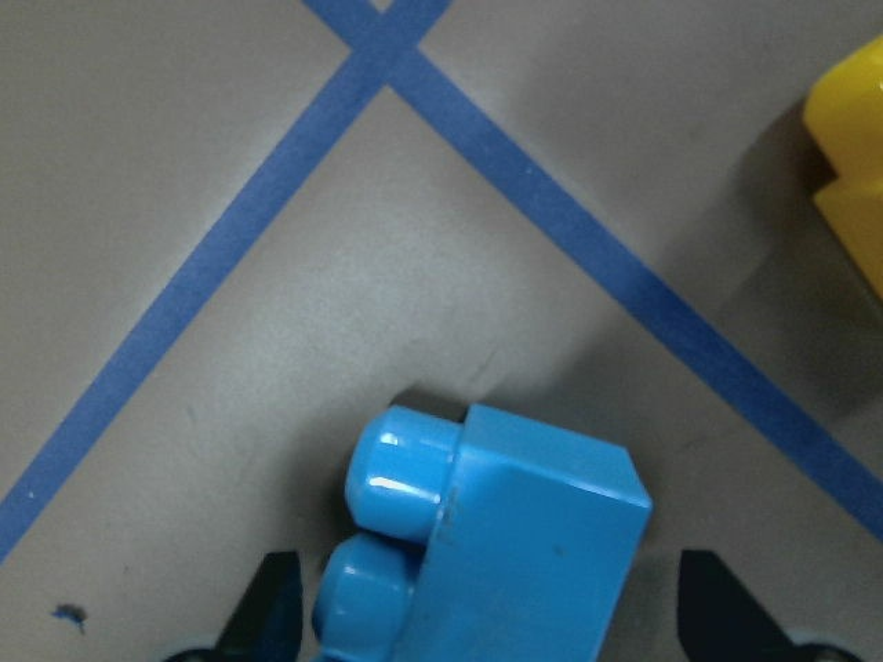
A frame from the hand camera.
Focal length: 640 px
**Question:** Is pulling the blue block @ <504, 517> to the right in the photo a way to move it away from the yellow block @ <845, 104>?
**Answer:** no

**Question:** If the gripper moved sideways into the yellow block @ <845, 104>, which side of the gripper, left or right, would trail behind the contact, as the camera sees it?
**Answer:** left

